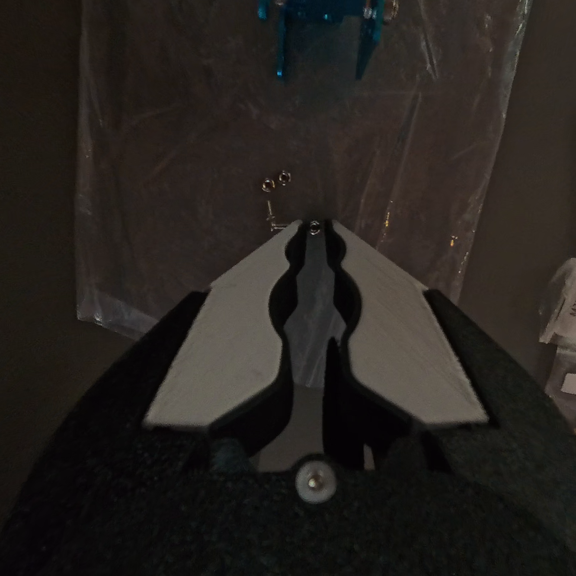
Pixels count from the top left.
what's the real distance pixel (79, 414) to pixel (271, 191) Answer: 4.2 inches
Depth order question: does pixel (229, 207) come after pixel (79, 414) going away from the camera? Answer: yes
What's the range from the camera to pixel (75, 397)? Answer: 7.4 inches
